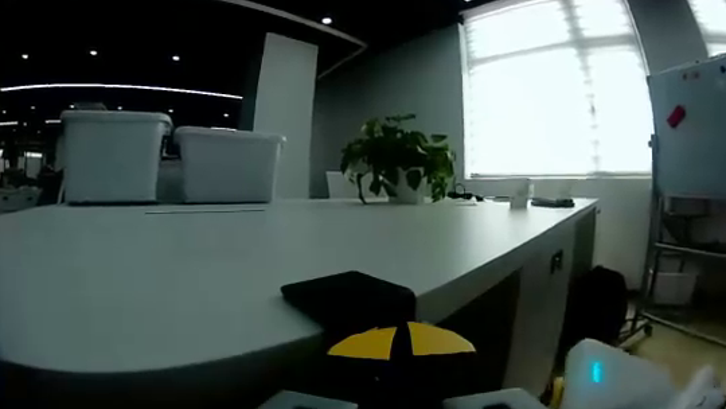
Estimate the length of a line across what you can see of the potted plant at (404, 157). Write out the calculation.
True size ≈ 41.5 cm
Opposite edges: (340, 159), (453, 157)
Size in the image = √((453 - 340)² + (159 - 157)²) = 113 px
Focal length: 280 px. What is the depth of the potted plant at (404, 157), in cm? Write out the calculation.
Distance from the camera = focal length · true size / size in the image = 280 · 41.5 / 113 = 102.8 cm
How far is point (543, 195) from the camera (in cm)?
212.9
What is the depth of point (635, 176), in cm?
159.9
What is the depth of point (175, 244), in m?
0.219
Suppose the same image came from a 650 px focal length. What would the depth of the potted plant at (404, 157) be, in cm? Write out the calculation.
Distance from the camera = focal length · true size / size in the image = 650 · 41.5 / 113 = 238.7 cm
